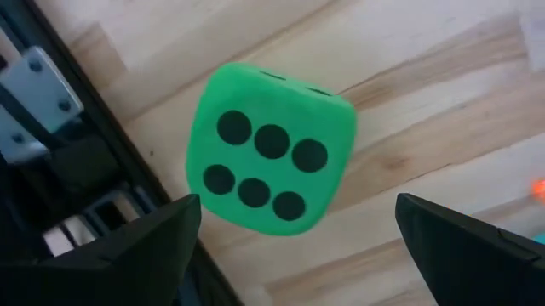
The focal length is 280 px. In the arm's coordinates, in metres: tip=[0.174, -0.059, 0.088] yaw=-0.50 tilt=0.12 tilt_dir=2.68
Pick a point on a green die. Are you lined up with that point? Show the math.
Green die: at (273, 132)
Going straight down, the gripper lands at: (302, 176)
Gap right in the image ≈ -0.014 m
Gap up in the image ≈ 0.021 m
Image right, in the arm's axes = (cos(yaw), sin(yaw)) = (cos(-0.50), sin(-0.50)) = (0.878, -0.479)
Image up, in the arm's axes = (-sin(yaw), cos(yaw)) = (0.479, 0.878)
Move = gap right × image right + gap up × image up = -0.014 × (0.878, -0.479) + 0.021 × (0.479, 0.878) = (-0.002, 0.025) m
Target = tip + move = (0.174, -0.059) + (-0.002, 0.025) = (0.172, -0.034) m
Distance to move = √((-0.002)² + 0.025²) = 0.025 m
Lined up (within 0.02 m)? 0.025 ≥ 0.02, so no
